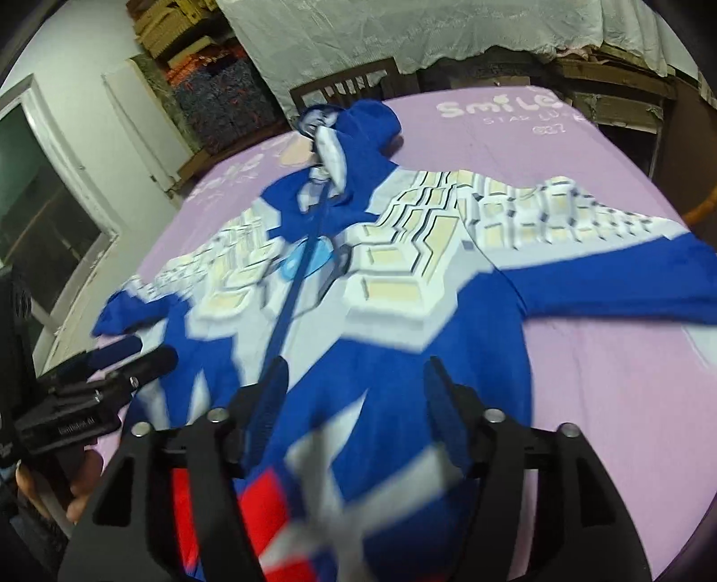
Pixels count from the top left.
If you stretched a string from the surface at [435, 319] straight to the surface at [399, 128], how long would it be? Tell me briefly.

Somewhere around 29.7 cm.

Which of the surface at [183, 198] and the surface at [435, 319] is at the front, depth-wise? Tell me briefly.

The surface at [435, 319], it seems.

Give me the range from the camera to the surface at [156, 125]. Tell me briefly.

It's roughly 93.7 cm from the lens.

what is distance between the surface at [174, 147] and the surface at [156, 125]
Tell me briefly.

Straight line: 17.6 cm.

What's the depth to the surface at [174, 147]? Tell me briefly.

107.8 cm or so.

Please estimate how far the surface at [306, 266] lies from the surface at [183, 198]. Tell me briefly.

The distance is about 141.9 cm.

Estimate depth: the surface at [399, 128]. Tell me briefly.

33.2 cm.

